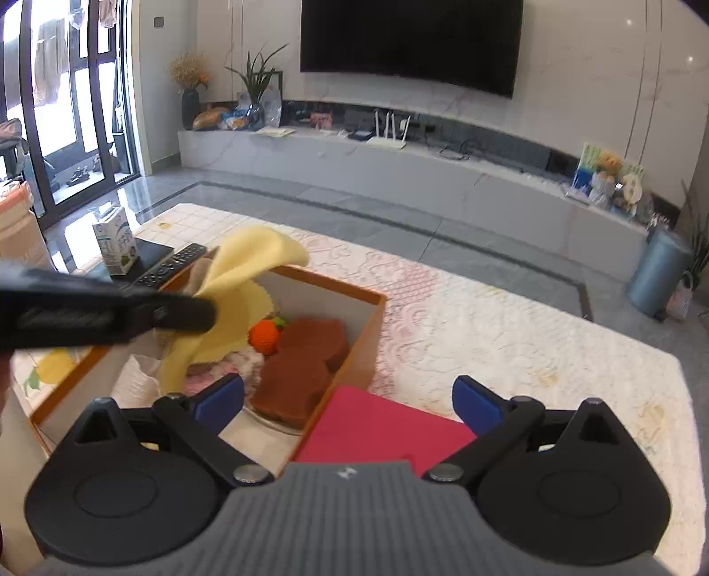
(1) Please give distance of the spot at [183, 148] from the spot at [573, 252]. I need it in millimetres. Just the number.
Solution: 2642
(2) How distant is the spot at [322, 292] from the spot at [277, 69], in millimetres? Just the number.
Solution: 2029
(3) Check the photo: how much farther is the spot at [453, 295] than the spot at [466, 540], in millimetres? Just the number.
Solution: 463
